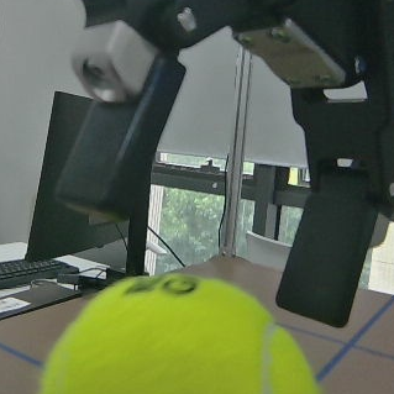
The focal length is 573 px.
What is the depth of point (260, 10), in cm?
14.6
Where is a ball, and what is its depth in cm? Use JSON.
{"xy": [178, 352], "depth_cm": 11.2}
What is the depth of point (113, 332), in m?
0.118
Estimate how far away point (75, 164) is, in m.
0.127
